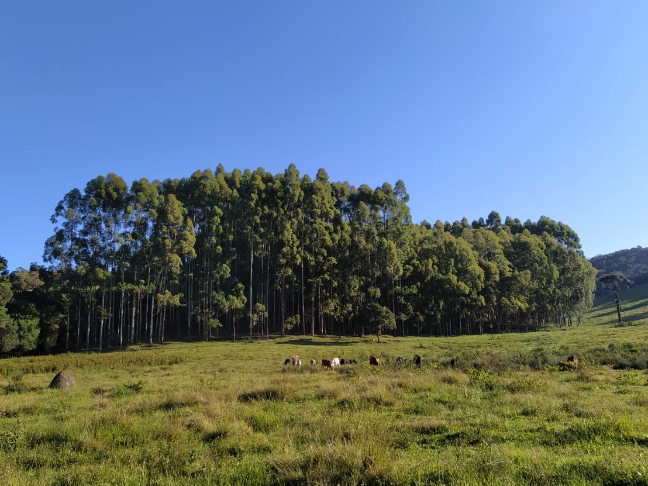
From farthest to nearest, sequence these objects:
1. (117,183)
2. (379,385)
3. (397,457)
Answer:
(117,183) > (379,385) > (397,457)

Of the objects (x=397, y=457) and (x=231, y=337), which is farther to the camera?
(x=231, y=337)

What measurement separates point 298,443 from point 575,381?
12881mm

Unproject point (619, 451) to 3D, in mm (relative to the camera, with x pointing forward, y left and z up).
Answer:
(6795, -5069, -3582)

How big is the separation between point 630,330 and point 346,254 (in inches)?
1383

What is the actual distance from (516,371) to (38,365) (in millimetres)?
30994

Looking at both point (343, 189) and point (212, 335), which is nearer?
point (212, 335)

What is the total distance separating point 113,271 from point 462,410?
5003 centimetres

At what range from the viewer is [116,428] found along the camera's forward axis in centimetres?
883

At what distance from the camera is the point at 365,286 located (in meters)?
62.7

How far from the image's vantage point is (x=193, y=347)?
139 feet

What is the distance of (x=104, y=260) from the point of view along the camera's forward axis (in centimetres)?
4745

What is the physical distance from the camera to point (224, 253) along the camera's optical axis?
187 feet

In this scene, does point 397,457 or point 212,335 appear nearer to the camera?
point 397,457

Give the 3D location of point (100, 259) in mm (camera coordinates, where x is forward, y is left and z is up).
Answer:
(47791, 29096, -2114)

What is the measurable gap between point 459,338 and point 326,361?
38.3m

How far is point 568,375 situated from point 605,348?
13.5 metres

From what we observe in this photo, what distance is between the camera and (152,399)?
41.9 ft

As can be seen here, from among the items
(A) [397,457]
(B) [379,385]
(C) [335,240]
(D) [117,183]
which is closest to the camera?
(A) [397,457]

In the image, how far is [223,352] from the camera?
36591 millimetres

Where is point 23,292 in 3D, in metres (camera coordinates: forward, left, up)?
(48.89, 40.29, -6.56)

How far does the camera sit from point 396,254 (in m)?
62.8

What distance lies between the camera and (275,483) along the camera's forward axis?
5.85 m
